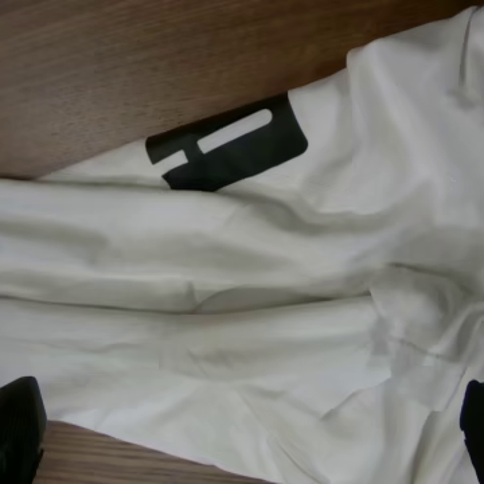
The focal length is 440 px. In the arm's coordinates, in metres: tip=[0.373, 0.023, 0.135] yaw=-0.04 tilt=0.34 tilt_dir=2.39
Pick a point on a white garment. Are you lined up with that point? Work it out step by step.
White garment: at (256, 324)
Going straight down, the gripper lands at: (330, 262)
Gap right in the picture ≈ -0.037 m
Gap up in the picture ≈ -0.035 m
Picture right, in the arm's axes = (cos(yaw), sin(yaw)) = (cos(-0.04), sin(-0.04)) = (0.999, -0.040)
Picture up, in the arm's axes = (-sin(yaw), cos(yaw)) = (0.040, 0.999)
Move = gap right · picture right + gap up · picture up = -0.037 · (0.999, -0.040) + (-0.035) · (0.040, 0.999) = (-0.038, -0.033) m
Target = tip + move = (0.373, 0.023) + (-0.038, -0.033) = (0.335, -0.010) m
Distance to move = √((-0.038)² + (-0.033)²) = 0.050 m
Lined up (within 0.02 m)? 0.050 ≥ 0.02, so no
